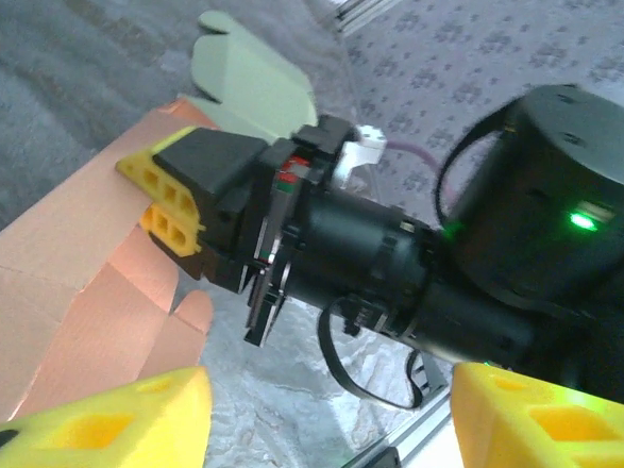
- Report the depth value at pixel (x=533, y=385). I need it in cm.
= 7.5
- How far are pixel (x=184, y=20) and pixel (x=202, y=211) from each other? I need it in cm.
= 38.9
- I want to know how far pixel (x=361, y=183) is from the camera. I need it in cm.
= 67.8
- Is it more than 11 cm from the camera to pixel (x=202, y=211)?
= yes
